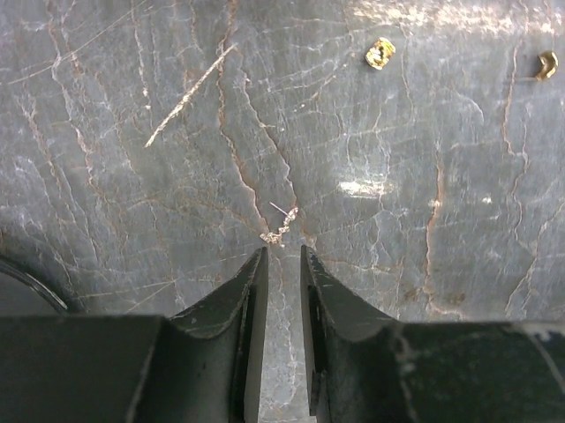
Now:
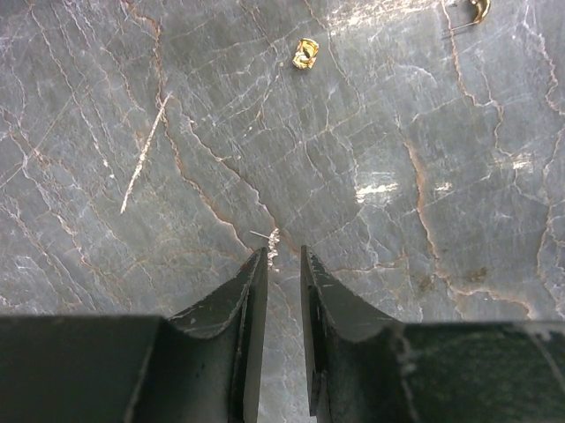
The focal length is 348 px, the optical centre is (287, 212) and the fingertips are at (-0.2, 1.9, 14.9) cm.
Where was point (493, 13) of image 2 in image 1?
[554, 75]
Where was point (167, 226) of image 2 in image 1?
[189, 173]
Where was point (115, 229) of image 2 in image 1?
[134, 160]
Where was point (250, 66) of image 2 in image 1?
[322, 46]
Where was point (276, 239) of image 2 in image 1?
[293, 216]
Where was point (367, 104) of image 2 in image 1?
[417, 119]
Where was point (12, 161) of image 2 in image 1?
[42, 57]
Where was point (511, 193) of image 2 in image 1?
[509, 237]
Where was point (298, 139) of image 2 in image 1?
[344, 131]
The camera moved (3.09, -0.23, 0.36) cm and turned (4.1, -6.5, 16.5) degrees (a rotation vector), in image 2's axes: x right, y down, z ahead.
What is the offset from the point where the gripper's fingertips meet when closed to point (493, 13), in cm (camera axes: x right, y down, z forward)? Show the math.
Match in image 1: (554, 75)
Lens distortion: small
With the camera's turn undone = (554, 75) rotated by (-4.1, 6.5, -16.5) degrees = (560, 13)
Disparity in x = 560 - 493 = 67 px
Pixels from centre = 560 - 287 = 273 px
Depth = (focal length * move right - pixels from centre * move ahead) / disparity = (348 * 3.09 - 273 * 0.36) / 67 = (1075.32 - 98.28) / 67 = 977.04 / 67 = 14.6 cm
Right of the camera: about 8.7 cm
Down from the camera: about -8.5 cm
Offset = (right, down, depth) - fingertips = (8.7, -8.5, 14.6) - (-0.2, 1.9, 14.9) = (8.9, -10.4, -0.3) cm
Would the fingertips close on that exact spot? no
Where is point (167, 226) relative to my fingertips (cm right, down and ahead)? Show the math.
Match in image 1: (189, 173)
Lens distortion: small
With the camera's turn undone = (189, 173) rotated by (-4.1, 6.5, -16.5) degrees = (227, 221)
Disparity in x = 227 - 167 = 60 px
Pixels from centre = 227 - 287 = -60 px
Depth = (focal length * move right - pixels from centre * move ahead) / disparity = (348 * 3.09 - (-60) * 0.36) / 60 = (1075.32 - (-21.6)) / 60 = 1096.92 / 60 = 18.3 cm
Right of the camera = (x - centre x) * depth / focal length = (167 - 287) * 18.3 / 348 = -6.3 cm
Down from the camera = (y - centre y) * depth / focal length = (226 - 212) * 18.3 / 348 = 0.7 cm
Offset = (right, down, depth) - fingertips = (-6.3, 0.7, 18.3) - (-0.2, 1.9, 14.9) = (-6.1, -1.2, 3.4) cm
Would the fingertips close on that exact spot? no
